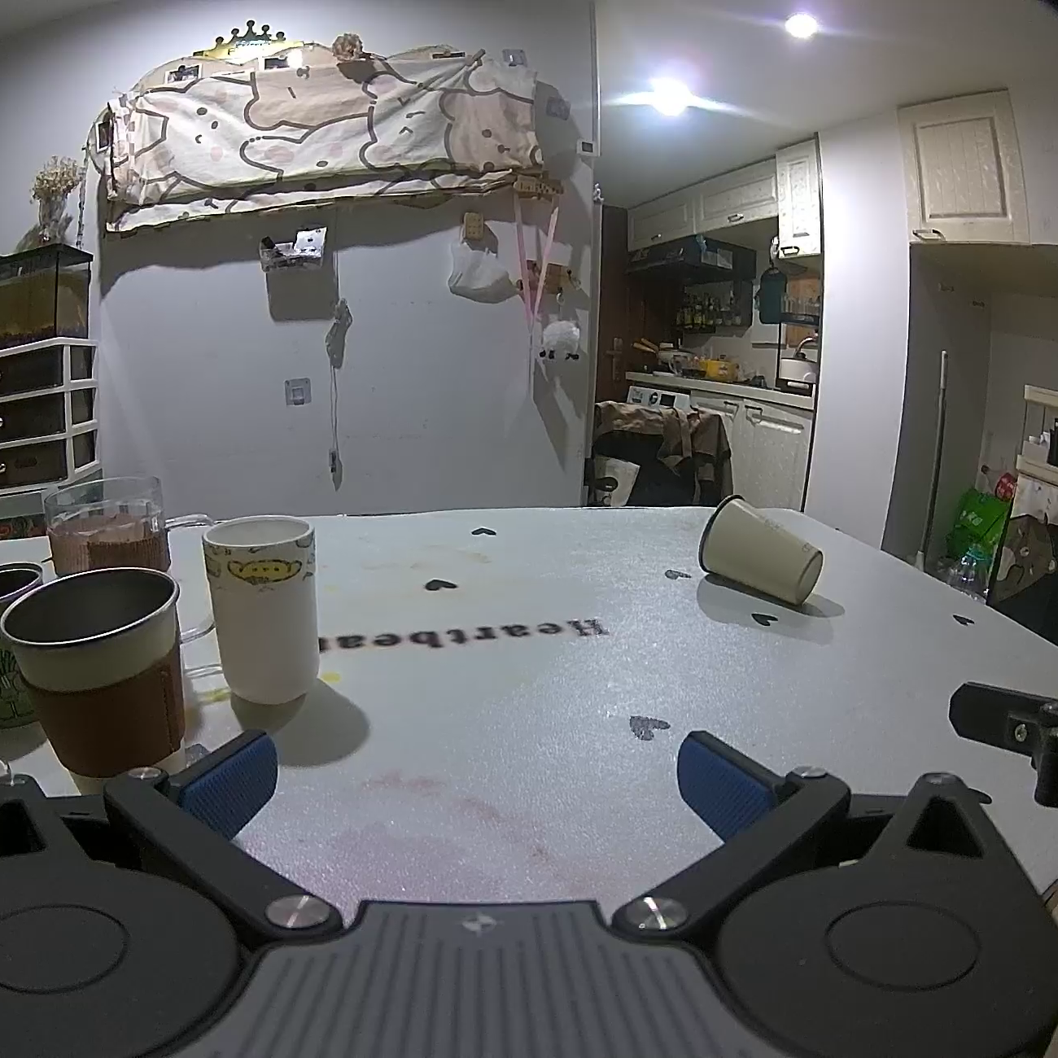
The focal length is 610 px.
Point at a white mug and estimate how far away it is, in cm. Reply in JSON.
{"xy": [264, 611], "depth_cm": 31.6}
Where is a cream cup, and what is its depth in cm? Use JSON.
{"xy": [762, 560], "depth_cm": 51.9}
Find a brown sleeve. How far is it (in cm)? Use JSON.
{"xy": [110, 719], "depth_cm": 20.8}
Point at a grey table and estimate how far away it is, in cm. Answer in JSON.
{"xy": [520, 652], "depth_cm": 42.7}
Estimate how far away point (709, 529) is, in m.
0.55
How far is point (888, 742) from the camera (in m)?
0.31
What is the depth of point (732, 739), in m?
0.33
